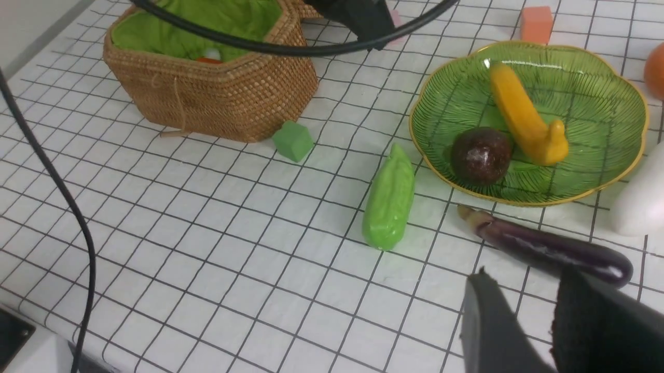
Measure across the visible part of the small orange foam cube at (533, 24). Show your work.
True size ≈ 3.9 cm
Edges: (521, 24), (552, 25)
Size in pixels = √((552 − 521)² + (25 − 24)²) = 31 px
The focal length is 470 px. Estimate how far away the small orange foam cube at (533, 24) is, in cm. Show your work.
Depth = focal length × true size ÷ size in pixels = 470 × 3.9 ÷ 31 = 59.1 cm
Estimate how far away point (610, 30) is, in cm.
63.7
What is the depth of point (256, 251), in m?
0.54
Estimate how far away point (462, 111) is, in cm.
60.1
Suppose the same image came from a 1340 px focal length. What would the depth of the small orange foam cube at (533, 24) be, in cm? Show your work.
Depth = focal length × true size ÷ size in pixels = 1340 × 3.9 ÷ 31 = 168.6 cm
